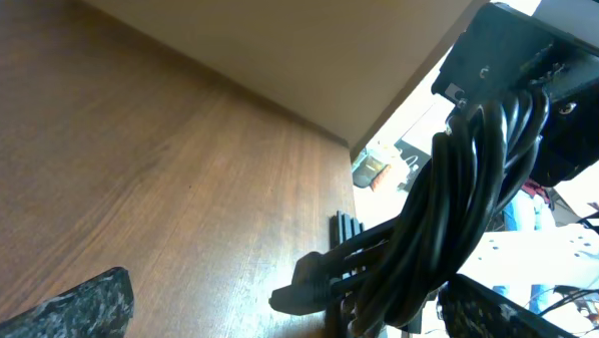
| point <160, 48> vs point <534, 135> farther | point <160, 48> |
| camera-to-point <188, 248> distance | 0.42 m |
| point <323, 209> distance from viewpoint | 0.63 m |
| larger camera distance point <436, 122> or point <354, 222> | point <436, 122> |
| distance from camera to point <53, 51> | 0.58 m |
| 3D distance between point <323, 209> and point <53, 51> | 0.57 m |
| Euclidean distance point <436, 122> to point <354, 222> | 2.21 m |
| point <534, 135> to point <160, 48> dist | 0.85 m |
